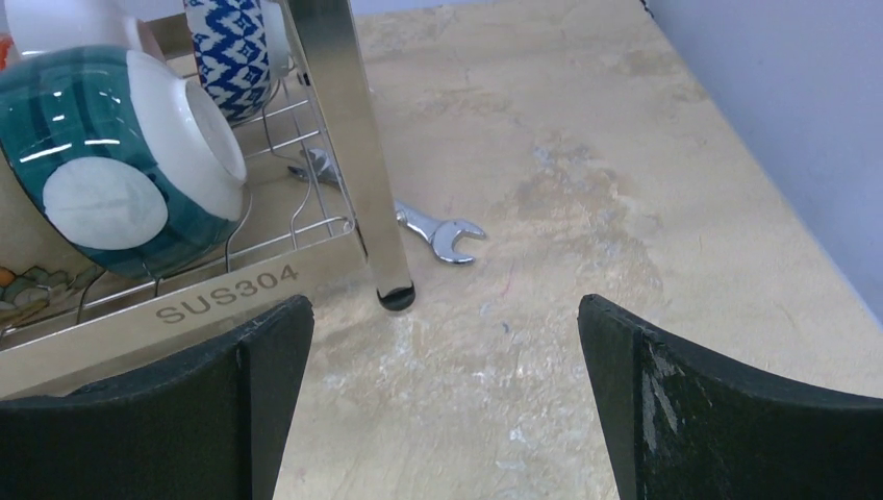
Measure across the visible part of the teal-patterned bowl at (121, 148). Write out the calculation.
True span ~ 9.4 cm
Edges: (33, 203), (212, 101)
Span in the image = sqrt((212 - 33)**2 + (203 - 101)**2) = 206 px
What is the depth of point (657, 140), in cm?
35.1
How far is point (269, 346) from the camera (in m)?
0.11
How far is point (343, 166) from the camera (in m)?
0.20
